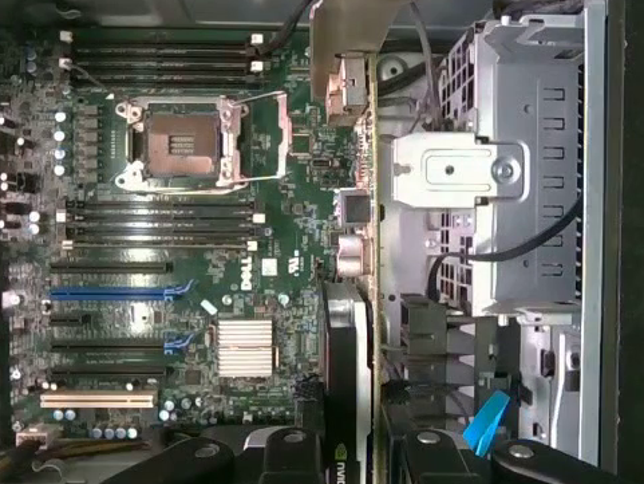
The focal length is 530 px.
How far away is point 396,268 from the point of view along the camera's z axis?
429 mm

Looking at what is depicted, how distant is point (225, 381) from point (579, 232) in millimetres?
279

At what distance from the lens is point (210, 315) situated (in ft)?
1.356

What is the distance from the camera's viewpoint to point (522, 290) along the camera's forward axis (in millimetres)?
342

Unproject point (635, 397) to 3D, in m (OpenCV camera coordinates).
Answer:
(0.166, 0.082, 0.276)

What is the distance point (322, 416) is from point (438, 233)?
31.8cm

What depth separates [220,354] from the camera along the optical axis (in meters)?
0.408

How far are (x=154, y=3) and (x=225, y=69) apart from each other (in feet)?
0.219

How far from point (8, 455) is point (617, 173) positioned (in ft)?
1.355

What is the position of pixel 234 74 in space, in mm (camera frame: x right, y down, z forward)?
(-67, -129, 407)

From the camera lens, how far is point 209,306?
1.355 ft

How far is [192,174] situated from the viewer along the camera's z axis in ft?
1.342

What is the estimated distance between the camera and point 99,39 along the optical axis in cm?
40.3

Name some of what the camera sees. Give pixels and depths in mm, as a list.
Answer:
- motherboard (189, 181): 409 mm
- drive cage (525, 170): 343 mm
- gpu (358, 317): 140 mm

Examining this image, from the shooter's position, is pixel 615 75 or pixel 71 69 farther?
pixel 71 69

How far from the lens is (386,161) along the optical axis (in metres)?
0.422

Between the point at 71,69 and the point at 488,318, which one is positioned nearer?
the point at 488,318

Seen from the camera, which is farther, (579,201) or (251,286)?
(251,286)
